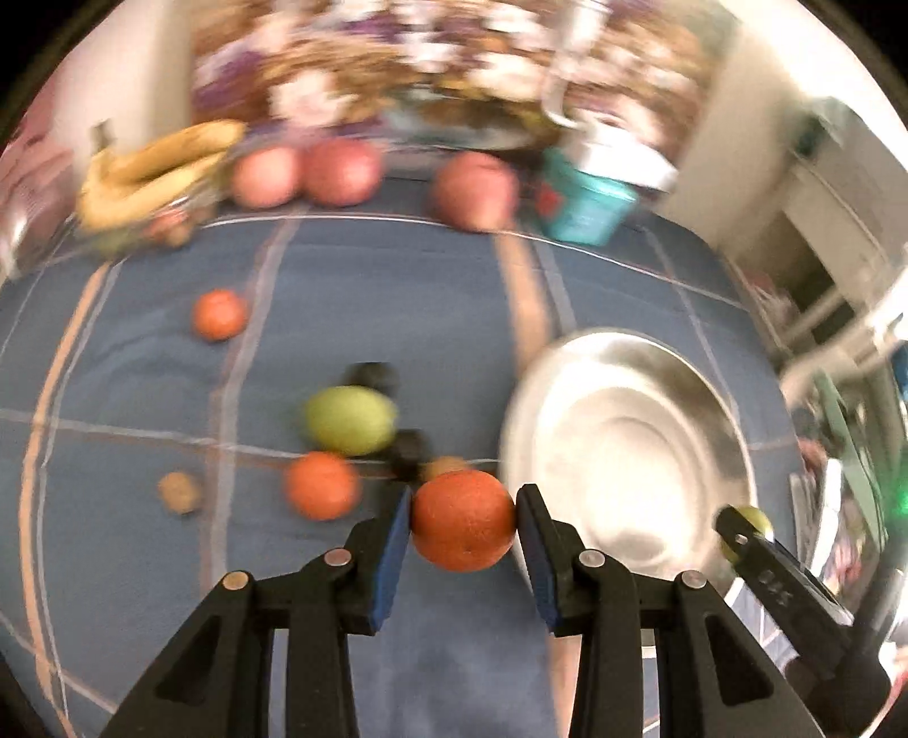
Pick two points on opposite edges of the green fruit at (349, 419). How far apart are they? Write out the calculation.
Real size ~ 3.8 cm
Edges: (349, 386), (349, 456)
Size in pixels = 456 - 386 = 70 px
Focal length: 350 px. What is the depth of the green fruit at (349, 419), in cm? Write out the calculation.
Depth = focal length * real size / size in pixels = 350 * 3.8 / 70 = 19.0 cm
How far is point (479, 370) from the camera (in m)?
0.240
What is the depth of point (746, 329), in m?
0.379
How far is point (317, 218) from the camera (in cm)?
27.8
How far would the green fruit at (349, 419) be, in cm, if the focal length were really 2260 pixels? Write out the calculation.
Depth = focal length * real size / size in pixels = 2260 * 3.8 / 70 = 122.7 cm
